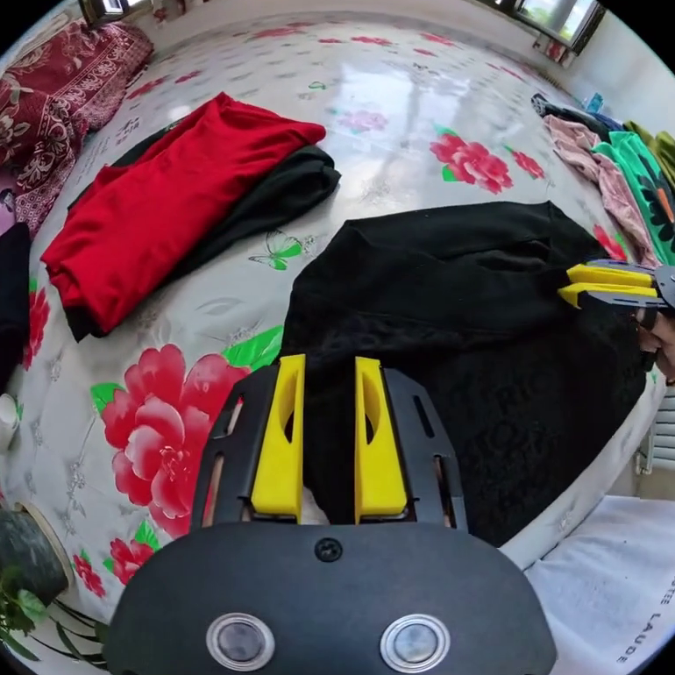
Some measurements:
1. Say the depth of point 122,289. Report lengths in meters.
About 0.19 m
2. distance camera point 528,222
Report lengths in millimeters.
About 272 mm
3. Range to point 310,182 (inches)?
About 10 in
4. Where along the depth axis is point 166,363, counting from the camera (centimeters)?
About 22 cm
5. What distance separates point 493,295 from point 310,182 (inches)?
About 9 in
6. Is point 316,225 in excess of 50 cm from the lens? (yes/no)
No
